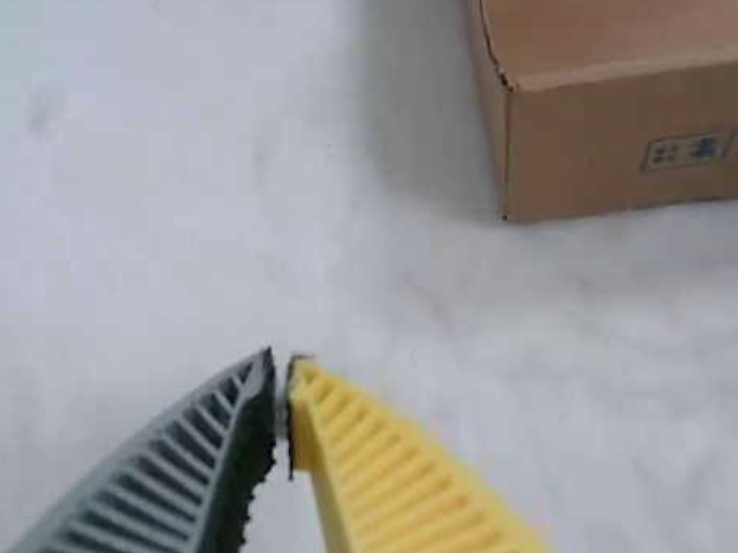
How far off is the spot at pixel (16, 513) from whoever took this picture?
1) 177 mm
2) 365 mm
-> 1
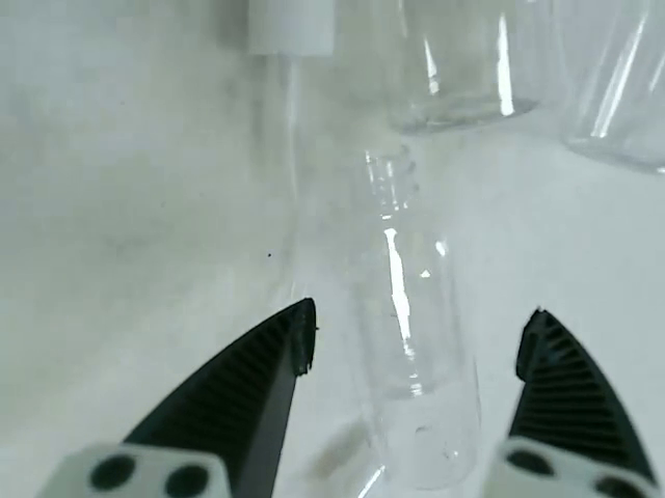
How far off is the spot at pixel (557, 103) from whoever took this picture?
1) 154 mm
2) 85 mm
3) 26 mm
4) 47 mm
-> 1
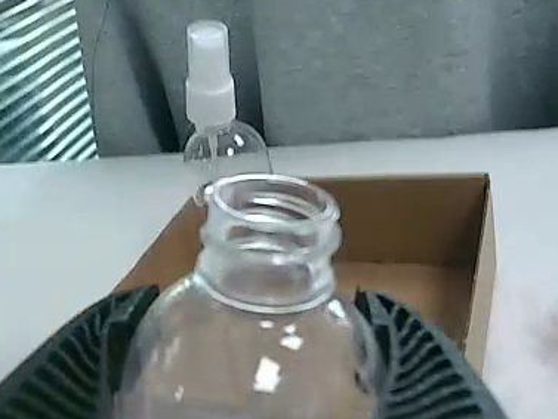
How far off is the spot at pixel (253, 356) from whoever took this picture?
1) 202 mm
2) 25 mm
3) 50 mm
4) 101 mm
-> 4
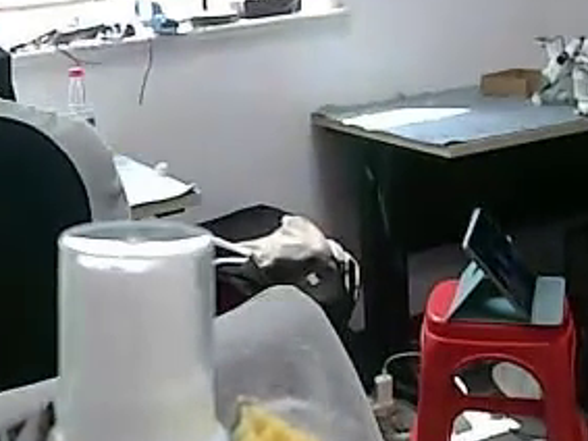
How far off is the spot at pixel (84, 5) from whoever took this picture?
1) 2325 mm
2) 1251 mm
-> 1
